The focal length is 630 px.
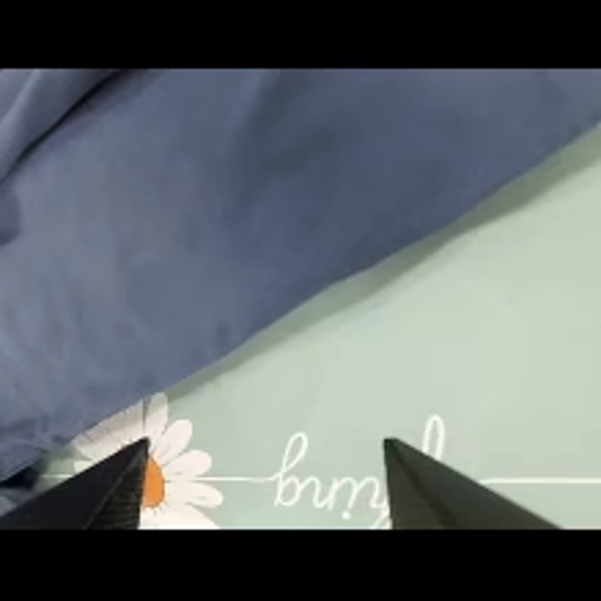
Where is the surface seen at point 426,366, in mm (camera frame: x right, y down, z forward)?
(49, 26, 247)

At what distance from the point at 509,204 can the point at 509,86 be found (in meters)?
0.037

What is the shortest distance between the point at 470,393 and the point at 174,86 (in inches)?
7.00

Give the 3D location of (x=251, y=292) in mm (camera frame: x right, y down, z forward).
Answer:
(-22, -4, 283)

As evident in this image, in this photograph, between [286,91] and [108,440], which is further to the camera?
[108,440]

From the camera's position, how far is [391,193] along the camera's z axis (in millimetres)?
238

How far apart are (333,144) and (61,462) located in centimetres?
28.4

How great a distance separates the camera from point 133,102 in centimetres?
28.9

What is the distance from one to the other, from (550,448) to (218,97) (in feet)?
0.617

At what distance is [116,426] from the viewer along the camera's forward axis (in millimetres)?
362

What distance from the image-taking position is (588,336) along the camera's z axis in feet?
0.701

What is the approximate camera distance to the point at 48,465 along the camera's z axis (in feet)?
1.352

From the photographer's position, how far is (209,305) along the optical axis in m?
0.297

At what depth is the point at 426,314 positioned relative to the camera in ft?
0.796

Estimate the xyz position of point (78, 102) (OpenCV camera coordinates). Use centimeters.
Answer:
(-10.9, -9.7, 30.8)

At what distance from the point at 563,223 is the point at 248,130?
125mm

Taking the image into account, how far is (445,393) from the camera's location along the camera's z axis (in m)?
0.246

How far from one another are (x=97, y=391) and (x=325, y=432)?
0.492ft

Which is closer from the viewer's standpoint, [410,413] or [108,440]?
[410,413]

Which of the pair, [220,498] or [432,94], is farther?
[220,498]

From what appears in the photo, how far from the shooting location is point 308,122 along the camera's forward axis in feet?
0.812
